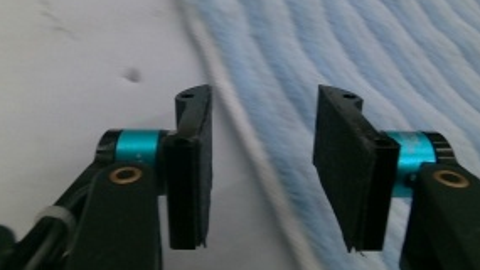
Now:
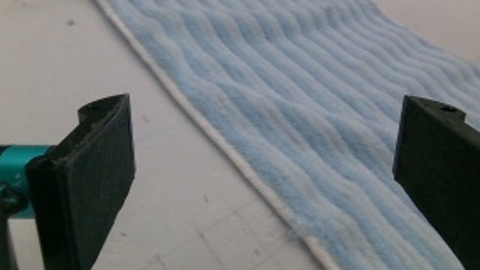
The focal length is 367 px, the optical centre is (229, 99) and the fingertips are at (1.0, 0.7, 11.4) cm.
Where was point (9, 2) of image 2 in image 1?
[35, 19]
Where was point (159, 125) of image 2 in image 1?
out of view
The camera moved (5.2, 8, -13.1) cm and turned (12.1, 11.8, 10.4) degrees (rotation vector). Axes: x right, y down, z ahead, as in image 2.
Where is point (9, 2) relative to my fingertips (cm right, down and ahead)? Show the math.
Same point in image 1: (35, 19)
Lens distortion: small
With the camera's turn undone = (35, 19) rotated by (-12.1, -11.8, -10.4) degrees = (-77, 140)
Parallax in y = 140 − 2 = 138 px
Pixels from centre = 140 − 99 = 41 px
Depth = (focal length × move down − pixels from centre × move ahead) / parallax = (367 × 8 − 41 × (-13.1)) / 138 = (2936 − (-537.1)) / 138 = 3473.1 / 138 = 25.2 cm
Right of the camera ≈ -15.3 cm
Down from the camera ≈ -6.7 cm
From the fingertips = (right, down, depth) − fingertips = (-15.3, -6.7, 25.2) − (1.0, 0.7, 11.4) = (-16.3, -7.4, 13.8) cm
Would the fingertips close on that exact spot? no
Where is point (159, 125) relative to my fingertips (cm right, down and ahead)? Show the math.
Same point in image 1: out of view, so can't triangulate
Depth ≈ 19.4 cm
Right of the camera = (x − centre x) × depth / focal length = (159 − 229) × 19.4 / 367 = -3.7 cm
Down from the camera = (y − centre y) × depth / focal length = (125 − 99) × 19.4 / 367 = 1.4 cm
From the fingertips = (right, down, depth) − fingertips = (-3.7, 1.4, 19.4) − (1.0, 0.7, 11.4) = (-4.7, 0.7, 8.0) cm
Would the fingertips close on that exact spot? no
